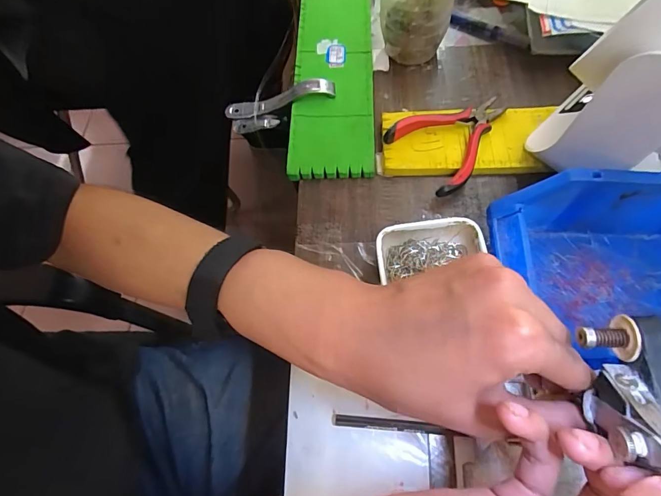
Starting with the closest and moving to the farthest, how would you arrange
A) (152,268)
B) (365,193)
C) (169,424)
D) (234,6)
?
(152,268) → (365,193) → (169,424) → (234,6)

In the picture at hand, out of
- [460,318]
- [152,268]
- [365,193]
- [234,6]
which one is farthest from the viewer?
[234,6]

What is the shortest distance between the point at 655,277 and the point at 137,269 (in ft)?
1.249

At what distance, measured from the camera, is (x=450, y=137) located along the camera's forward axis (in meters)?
0.363

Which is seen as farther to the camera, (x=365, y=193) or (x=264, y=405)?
(x=264, y=405)

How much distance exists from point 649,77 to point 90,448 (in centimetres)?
45.7

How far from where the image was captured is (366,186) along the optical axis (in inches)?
14.21

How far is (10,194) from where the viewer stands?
0.816ft

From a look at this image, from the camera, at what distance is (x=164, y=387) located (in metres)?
0.417

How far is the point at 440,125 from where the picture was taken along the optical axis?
363mm

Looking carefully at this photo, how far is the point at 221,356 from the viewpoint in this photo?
453 mm

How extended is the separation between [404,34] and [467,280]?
1.020 feet

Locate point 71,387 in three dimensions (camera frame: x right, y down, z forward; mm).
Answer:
(-195, 105, 304)

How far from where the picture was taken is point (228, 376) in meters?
0.429

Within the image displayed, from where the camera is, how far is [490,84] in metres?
0.402

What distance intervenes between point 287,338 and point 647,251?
0.984 feet

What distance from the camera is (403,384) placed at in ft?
0.588

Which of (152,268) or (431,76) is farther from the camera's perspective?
(431,76)

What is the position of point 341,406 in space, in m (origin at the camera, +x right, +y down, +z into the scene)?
(0.009, 0.115, 0.288)

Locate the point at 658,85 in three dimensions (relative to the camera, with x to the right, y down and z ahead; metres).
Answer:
(0.183, -0.090, 0.212)

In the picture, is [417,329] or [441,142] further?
[441,142]

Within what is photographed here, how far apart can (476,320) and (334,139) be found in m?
0.257

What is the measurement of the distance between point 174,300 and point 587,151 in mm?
301
